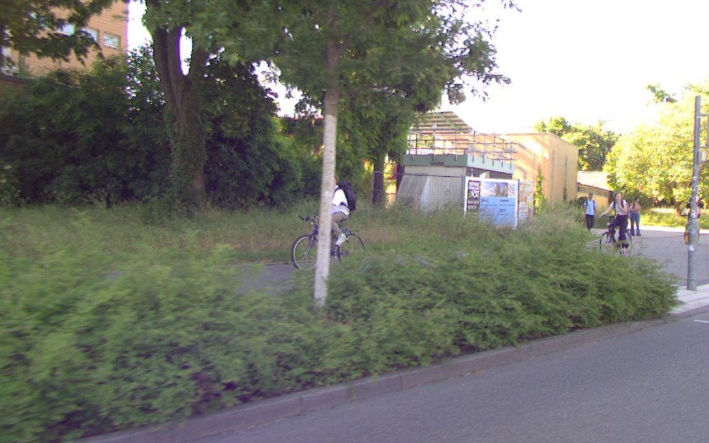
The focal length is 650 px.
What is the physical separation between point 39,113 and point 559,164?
3452 cm

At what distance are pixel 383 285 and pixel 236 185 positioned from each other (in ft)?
53.8

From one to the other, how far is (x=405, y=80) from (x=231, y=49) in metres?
1.57

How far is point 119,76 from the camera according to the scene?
2201cm

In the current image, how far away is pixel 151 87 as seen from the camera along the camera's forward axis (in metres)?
21.8

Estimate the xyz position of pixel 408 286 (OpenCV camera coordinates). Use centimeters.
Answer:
(54, 60, 632)

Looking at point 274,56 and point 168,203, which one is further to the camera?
point 168,203

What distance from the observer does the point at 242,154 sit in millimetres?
24360

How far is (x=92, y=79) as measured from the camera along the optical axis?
79.3ft

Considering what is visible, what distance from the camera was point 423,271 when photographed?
271 inches

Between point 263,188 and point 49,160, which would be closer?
point 49,160

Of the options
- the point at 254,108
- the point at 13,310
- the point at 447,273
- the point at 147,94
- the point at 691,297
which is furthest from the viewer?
the point at 147,94

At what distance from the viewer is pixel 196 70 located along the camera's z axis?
12696mm

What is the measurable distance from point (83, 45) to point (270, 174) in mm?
14038

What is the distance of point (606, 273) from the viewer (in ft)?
26.5

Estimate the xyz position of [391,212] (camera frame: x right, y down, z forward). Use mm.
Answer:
(1285, -310, 21895)

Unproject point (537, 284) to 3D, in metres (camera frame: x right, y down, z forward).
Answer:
(1.95, 0.64, 6.81)

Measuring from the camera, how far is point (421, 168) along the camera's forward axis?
23346mm

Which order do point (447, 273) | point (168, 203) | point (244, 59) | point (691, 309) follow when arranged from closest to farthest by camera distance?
point (244, 59) < point (447, 273) < point (691, 309) < point (168, 203)

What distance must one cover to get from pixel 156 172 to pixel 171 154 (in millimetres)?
3745

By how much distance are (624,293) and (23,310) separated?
6.55 meters

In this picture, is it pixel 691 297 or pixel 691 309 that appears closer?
pixel 691 309

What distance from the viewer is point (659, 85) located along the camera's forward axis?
55.0m
